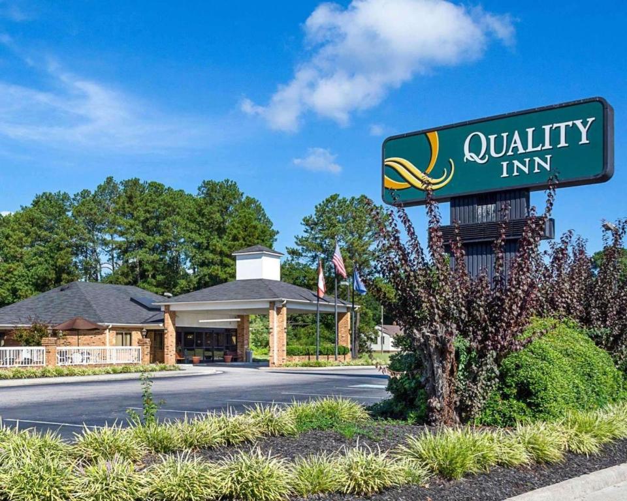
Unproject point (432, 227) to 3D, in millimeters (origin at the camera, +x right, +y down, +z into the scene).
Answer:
(1664, -315, 9852)

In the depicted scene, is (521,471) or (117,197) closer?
(521,471)

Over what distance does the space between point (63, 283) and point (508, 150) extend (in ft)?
190

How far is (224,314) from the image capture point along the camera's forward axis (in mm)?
44719

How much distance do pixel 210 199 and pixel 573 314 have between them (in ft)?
193

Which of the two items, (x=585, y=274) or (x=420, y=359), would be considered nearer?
(x=420, y=359)

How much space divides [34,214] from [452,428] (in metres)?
65.2

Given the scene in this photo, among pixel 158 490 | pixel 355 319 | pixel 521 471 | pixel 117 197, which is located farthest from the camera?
pixel 117 197

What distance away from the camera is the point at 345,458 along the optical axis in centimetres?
699

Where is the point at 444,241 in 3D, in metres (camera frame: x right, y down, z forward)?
(2.49, -0.18, 13.41)

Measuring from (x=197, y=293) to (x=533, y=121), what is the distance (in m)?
29.9

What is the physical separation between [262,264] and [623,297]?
29.2m

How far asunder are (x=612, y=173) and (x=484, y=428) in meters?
5.67

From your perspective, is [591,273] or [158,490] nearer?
[158,490]

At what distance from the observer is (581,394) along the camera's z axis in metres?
10.3

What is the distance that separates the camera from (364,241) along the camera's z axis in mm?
59219

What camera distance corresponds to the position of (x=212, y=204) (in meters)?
69.6

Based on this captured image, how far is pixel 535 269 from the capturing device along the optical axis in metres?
11.9

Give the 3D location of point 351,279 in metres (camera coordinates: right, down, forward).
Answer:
(3.28, 2.54, 61.59)

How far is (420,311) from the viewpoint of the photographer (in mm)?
9500

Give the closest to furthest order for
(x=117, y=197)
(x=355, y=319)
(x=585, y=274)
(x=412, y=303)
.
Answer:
(x=412, y=303) → (x=585, y=274) → (x=355, y=319) → (x=117, y=197)

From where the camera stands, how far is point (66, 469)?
246 inches

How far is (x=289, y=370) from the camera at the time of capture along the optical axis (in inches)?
1364
